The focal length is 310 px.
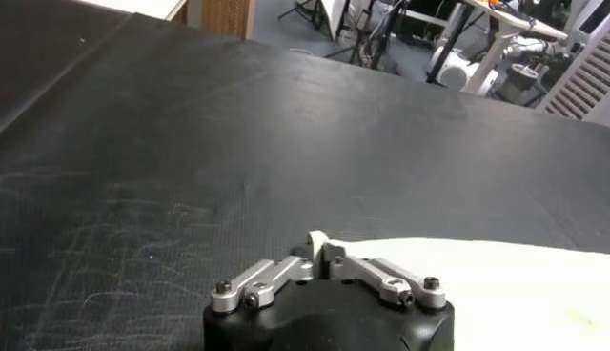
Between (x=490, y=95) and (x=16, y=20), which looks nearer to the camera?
(x=16, y=20)

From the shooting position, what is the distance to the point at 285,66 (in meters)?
0.438

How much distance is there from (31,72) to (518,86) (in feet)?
11.363

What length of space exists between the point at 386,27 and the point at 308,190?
211.4cm

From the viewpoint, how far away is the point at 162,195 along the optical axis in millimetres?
231

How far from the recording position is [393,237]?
261 millimetres

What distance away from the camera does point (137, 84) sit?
0.321m

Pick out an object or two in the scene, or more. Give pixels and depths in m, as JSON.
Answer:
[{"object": "pale cloth", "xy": [497, 280], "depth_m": 0.248}]

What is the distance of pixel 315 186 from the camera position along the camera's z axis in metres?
0.281

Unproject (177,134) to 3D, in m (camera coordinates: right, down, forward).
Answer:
(-0.116, -0.038, 0.283)

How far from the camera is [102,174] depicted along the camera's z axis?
9.05 inches

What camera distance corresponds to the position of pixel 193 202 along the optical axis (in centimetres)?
23.3

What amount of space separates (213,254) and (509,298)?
8.82 inches

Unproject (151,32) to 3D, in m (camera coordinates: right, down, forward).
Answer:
(-0.203, -0.188, 0.408)

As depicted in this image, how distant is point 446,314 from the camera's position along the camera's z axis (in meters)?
0.151

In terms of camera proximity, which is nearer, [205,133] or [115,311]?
[115,311]

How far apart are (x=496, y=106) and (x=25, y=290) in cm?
63.8

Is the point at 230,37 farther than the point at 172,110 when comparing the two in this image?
Yes
